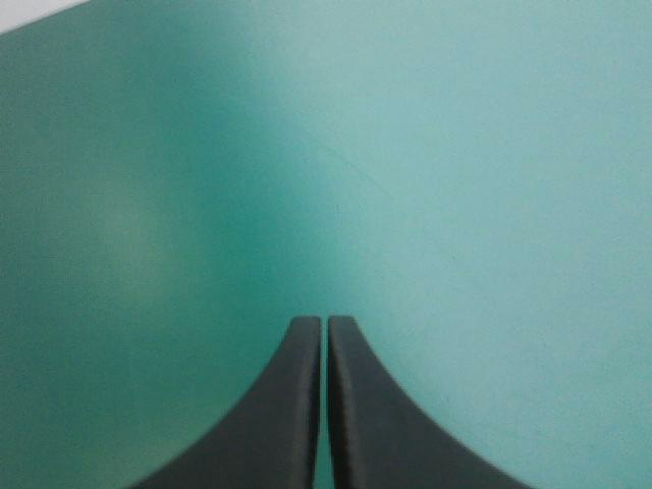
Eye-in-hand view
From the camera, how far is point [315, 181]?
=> It's 16.7 inches away.
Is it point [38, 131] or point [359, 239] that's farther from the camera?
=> Point [38, 131] is the more distant one.
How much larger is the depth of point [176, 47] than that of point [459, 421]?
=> That's about 5.6 inches.
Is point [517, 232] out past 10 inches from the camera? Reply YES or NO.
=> YES
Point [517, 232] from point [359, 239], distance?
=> My estimate is 4.7 inches.
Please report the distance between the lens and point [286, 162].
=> Maybe 17.1 inches.
